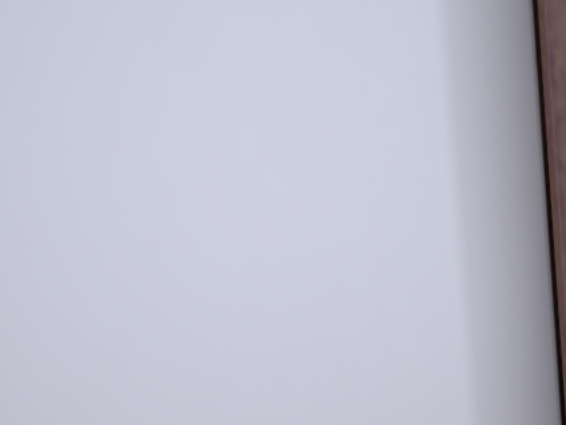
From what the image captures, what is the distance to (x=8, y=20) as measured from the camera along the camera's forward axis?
102 centimetres

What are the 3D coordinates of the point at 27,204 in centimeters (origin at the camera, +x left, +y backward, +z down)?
(22, -103, -1)

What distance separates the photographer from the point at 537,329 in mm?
1119

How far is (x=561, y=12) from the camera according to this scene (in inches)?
40.9

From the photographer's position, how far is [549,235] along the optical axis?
121 cm

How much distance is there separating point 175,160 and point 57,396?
23cm

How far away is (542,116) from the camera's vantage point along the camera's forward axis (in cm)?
119

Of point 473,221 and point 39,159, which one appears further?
point 473,221

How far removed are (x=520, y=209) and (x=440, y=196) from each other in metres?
0.08

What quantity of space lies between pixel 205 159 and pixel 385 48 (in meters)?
0.19

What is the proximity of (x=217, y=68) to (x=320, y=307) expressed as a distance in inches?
9.2

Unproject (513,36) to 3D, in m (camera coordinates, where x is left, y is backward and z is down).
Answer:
(-0.21, -1.09, -0.16)

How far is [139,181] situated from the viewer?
41.2 inches

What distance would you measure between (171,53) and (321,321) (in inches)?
10.9

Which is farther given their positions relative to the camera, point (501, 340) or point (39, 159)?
point (501, 340)

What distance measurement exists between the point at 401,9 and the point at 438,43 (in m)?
0.05

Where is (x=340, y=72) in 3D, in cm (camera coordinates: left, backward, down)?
(-5, -107, -13)

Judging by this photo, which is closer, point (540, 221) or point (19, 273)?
point (19, 273)

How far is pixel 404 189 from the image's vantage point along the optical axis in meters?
1.09

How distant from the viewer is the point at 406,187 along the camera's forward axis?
3.56 ft

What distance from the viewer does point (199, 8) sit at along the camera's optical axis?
1.04 m
